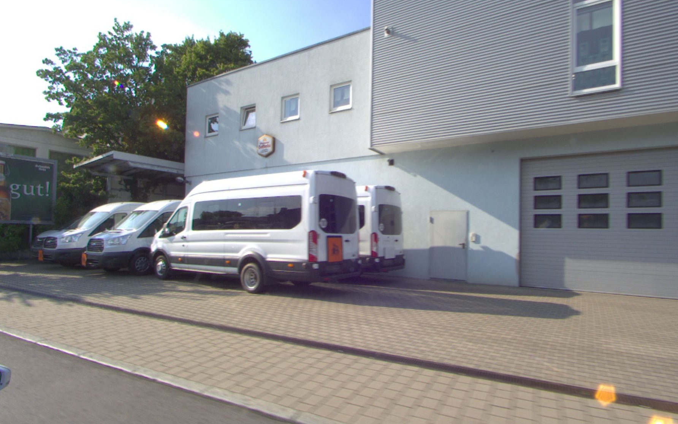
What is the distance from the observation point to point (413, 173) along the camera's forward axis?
12198mm

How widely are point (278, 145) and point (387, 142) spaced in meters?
5.62

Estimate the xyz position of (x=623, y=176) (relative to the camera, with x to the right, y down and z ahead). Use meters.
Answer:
(7.16, -0.85, 9.38)

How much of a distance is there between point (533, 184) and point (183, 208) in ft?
32.2

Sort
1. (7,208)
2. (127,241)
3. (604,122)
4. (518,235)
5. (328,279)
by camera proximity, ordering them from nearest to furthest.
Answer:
(328,279) < (604,122) < (518,235) < (127,241) < (7,208)

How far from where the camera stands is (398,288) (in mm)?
9864

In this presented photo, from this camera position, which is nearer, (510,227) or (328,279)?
(328,279)

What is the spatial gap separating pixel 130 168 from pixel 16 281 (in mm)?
10035

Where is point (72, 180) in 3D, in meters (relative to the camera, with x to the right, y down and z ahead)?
(-13.32, -1.48, 18.75)

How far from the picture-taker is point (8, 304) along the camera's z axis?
710 cm

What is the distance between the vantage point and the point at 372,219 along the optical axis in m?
10.1

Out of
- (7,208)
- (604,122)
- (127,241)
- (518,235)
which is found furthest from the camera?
(7,208)

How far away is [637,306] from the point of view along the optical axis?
7780 mm

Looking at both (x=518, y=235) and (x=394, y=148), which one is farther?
(x=394, y=148)

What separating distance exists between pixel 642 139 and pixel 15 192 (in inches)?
877

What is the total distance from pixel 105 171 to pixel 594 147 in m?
21.5

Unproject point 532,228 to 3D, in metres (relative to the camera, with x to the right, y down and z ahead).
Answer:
(5.43, 0.46, 10.42)

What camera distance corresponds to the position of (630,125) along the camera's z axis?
9.01m

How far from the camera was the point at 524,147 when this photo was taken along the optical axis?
10435 mm

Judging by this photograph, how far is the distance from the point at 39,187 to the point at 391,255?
15.9 m

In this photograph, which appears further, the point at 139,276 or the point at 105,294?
the point at 139,276

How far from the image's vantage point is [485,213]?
35.7 ft

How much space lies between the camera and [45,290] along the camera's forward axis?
8787mm
